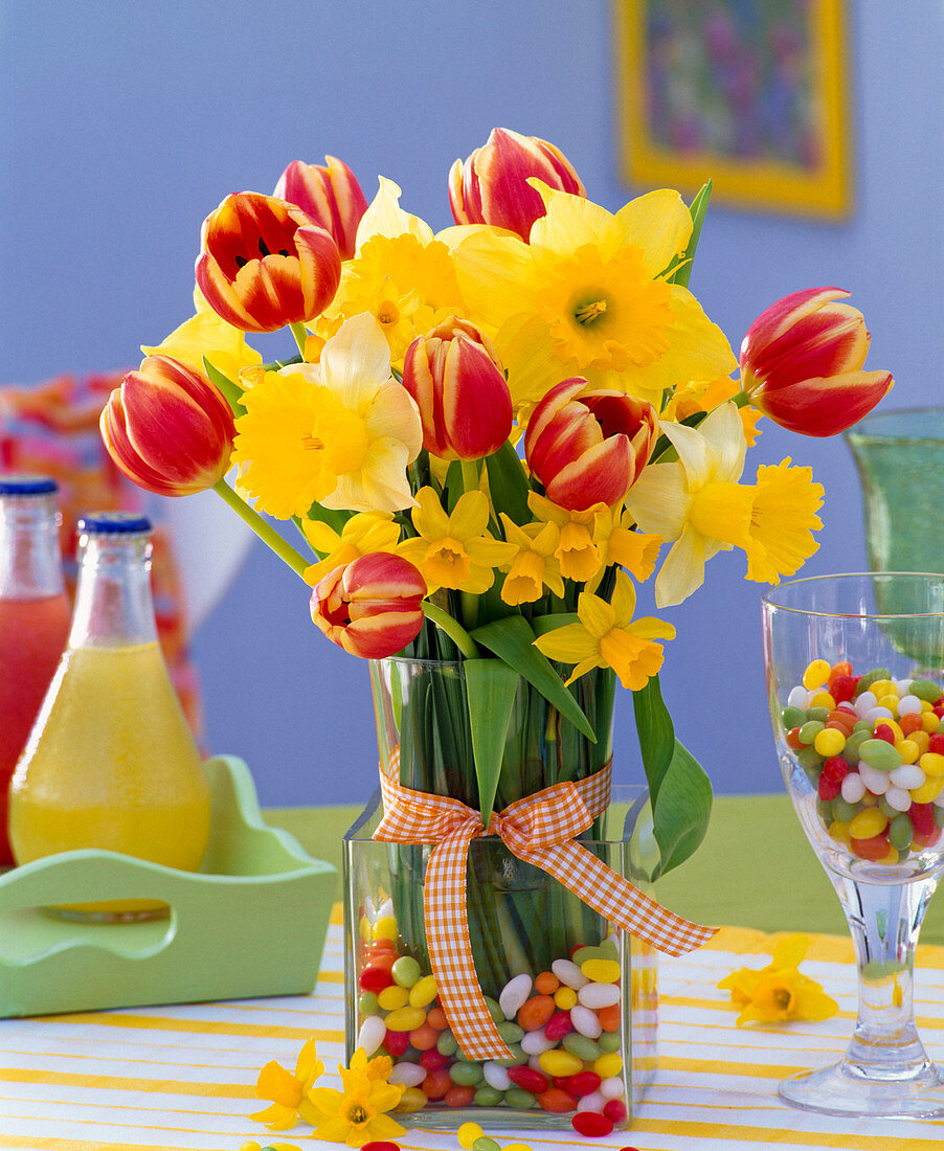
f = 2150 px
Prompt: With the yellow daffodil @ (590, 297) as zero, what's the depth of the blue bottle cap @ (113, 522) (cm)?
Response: roughly 20.6cm

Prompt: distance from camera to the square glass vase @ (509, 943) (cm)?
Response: roughly 79.0cm

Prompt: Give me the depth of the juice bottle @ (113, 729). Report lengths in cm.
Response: roughly 94.1cm

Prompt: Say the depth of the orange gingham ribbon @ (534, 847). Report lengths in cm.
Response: roughly 77.8cm

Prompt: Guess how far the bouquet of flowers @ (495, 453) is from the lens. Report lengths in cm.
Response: roughly 76.9cm

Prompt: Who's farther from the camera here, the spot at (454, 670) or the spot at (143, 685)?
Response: the spot at (143, 685)

